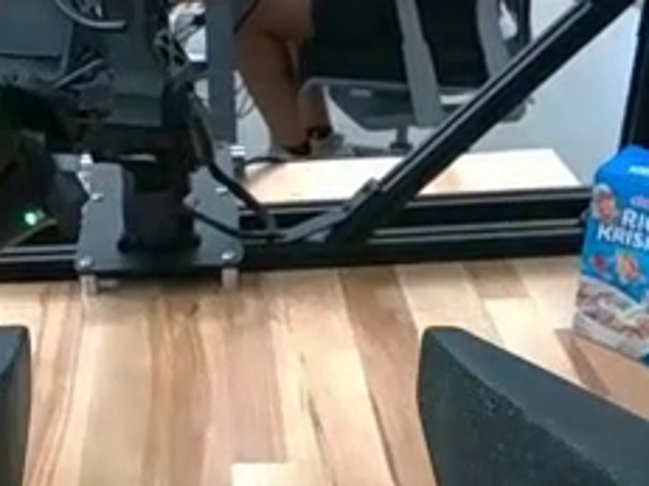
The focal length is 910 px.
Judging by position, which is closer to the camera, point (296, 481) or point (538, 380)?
point (538, 380)

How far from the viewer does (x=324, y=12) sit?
5.525 feet

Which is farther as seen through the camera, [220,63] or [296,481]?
[220,63]

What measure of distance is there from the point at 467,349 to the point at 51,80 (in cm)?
38.3

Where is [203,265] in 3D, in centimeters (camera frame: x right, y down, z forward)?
(-9.2, 1.7, 68.2)

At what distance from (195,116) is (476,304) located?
241mm

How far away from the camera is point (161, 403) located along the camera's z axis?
575 mm

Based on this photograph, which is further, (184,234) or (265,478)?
(184,234)

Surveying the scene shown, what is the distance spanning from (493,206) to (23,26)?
43.1 centimetres

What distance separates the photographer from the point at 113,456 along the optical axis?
533mm

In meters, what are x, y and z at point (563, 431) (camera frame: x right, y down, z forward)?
(0.020, 0.016, 0.083)

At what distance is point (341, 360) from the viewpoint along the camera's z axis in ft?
2.033

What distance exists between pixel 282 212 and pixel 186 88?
156 mm

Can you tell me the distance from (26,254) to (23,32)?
0.278 meters

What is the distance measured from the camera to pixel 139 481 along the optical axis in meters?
0.517

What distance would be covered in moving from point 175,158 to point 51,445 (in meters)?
0.222

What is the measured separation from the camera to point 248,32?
1.721 meters

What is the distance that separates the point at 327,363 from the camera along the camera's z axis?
61.6 centimetres

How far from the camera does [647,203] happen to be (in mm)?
584

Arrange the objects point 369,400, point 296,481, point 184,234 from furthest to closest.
point 184,234 → point 369,400 → point 296,481

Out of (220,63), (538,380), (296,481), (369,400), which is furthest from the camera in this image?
(220,63)

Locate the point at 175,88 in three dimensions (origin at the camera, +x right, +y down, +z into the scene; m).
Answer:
(-0.103, -0.106, 0.615)

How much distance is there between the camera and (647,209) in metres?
0.586
